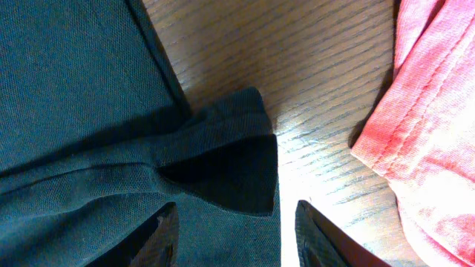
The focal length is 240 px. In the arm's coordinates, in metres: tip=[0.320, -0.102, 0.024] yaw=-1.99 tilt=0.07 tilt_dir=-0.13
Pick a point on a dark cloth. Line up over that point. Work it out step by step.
Dark cloth: pixel (109, 153)
Spot straight below the gripper: (236, 174)
Error right in the picture ≈ -0.063 m
Error up in the picture ≈ 0.014 m
Picture right, in the arm's axes = (cos(yaw), sin(yaw)) = (cos(-1.99), sin(-1.99)) = (-0.407, -0.913)
Picture up, in the arm's axes = (-sin(yaw), cos(yaw)) = (0.913, -0.407)
Move = error right × picture right + error up × picture up = -0.063 × (-0.407, -0.913) + 0.014 × (0.913, -0.407) = (0.038, 0.052) m
New position = tip + move = (0.320, -0.102) + (0.038, 0.052) = (0.358, -0.050) m
Length of the move = √(0.038² + 0.052²) = 0.064 m
Lined up before moving (within 0.02 m)? 0.064 ≥ 0.02, so no
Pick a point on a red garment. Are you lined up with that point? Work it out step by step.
Red garment: pixel (414, 145)
Spot straight below the gripper: (236, 174)
Error right in the picture ≈ 0.081 m
Error up in the picture ≈ 0.023 m
Picture right, in the arm's axes = (cos(yaw), sin(yaw)) = (cos(-1.99), sin(-1.99)) = (-0.407, -0.913)
Picture up, in the arm's axes = (-sin(yaw), cos(yaw)) = (0.913, -0.407)
Move = error right × picture right + error up × picture up = 0.081 × (-0.407, -0.913) + 0.023 × (0.913, -0.407) = (-0.012, -0.083) m
New position = tip + move = (0.320, -0.102) + (-0.012, -0.083) = (0.308, -0.185) m
Length of the move = √((-0.012)² + (-0.083)²) = 0.084 m
Lined up (within 0.02 m)? 0.084 ≥ 0.02, so no
